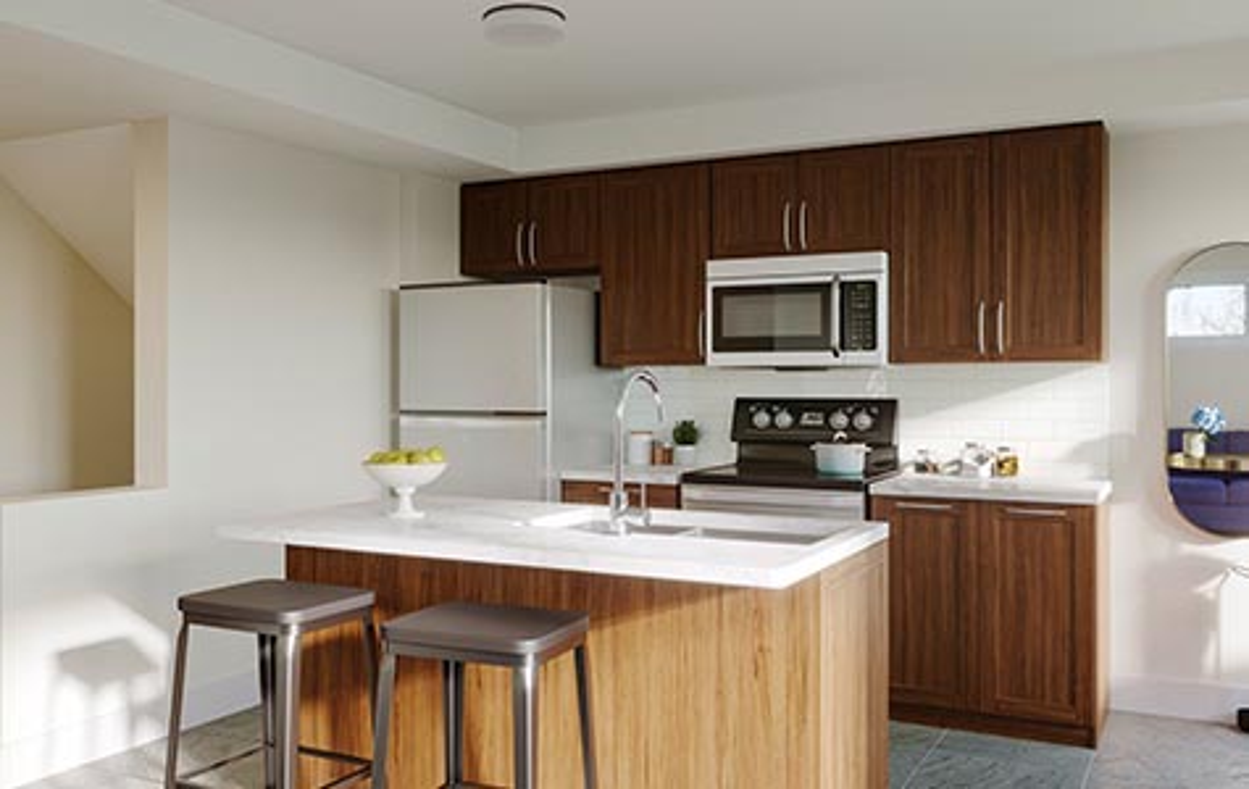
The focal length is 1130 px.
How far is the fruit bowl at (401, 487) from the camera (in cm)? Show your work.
Edges: (364, 467), (447, 467)
Physical size: about 23.8 cm
Apparent size = 447 - 364 = 83 px
Distance = focal length * physical size / apparent size = 1130 * 23.8 / 83 = 324.0 cm
